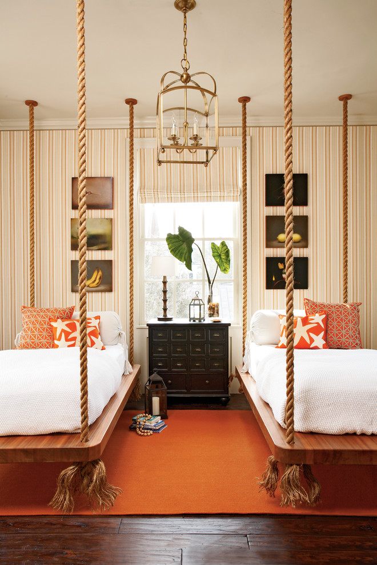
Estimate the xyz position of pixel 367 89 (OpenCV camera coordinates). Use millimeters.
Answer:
(1699, -1834, 3762)

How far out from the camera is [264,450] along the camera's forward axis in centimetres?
292

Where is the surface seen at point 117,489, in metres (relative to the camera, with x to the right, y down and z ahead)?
(-0.41, 1.20, 2.29)

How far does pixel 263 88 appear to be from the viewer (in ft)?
12.4

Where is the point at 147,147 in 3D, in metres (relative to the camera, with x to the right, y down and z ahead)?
(-0.46, -1.51, 4.44)

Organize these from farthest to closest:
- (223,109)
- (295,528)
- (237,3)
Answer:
(223,109) > (237,3) > (295,528)

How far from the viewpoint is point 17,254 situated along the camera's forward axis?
4.44 m

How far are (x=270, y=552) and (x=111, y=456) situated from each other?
53.2 inches

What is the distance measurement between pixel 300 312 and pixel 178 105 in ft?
8.08

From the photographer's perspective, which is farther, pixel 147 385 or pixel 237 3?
pixel 147 385

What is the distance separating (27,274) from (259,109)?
123 inches

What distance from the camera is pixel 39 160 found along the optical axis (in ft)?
14.6

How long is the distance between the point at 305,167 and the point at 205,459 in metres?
3.22

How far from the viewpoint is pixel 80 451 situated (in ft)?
6.88

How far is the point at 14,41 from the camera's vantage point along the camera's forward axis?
2.99 metres

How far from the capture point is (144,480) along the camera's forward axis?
2.46 meters

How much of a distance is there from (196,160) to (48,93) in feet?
5.34

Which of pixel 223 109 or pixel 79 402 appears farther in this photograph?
pixel 223 109

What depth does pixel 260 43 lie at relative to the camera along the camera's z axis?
3051mm

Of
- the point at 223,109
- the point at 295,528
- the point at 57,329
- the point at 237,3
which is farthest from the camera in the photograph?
the point at 223,109

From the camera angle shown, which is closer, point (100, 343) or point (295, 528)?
point (295, 528)

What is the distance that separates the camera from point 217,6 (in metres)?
2.62

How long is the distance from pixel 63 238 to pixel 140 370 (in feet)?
5.64
